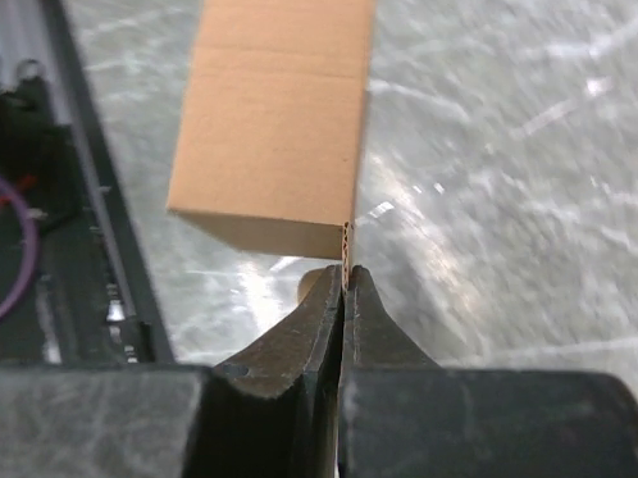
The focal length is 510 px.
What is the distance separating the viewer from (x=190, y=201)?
0.548 ft

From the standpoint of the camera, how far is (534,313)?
35.7 cm

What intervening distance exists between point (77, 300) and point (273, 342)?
0.429m

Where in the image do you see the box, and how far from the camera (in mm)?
[281, 91], 170 mm

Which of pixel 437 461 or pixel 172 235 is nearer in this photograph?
pixel 437 461

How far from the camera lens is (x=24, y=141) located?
503 mm

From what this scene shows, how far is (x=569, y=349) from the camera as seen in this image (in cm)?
34.2

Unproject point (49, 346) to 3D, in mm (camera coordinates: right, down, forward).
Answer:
(-230, 92, 456)

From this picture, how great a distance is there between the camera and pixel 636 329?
333 mm

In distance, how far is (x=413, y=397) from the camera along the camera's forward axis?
33 millimetres

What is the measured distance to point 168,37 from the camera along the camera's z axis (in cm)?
56.2

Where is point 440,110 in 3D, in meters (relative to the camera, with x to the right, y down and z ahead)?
(0.108, -0.114, 0.437)

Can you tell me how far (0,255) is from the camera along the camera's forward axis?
1.659 feet

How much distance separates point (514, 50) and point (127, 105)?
39.4 centimetres

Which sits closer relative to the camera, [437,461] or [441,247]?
[437,461]

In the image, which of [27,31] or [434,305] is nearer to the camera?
[434,305]

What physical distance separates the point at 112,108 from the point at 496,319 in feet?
1.446

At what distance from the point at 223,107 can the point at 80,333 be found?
0.353 metres
